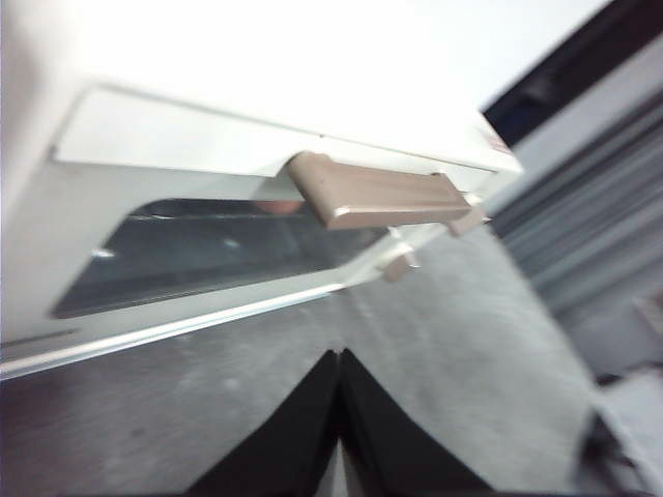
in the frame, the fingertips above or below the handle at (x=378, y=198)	below
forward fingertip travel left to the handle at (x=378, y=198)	7.0 cm
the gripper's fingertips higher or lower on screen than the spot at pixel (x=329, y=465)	higher
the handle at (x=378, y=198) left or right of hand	right
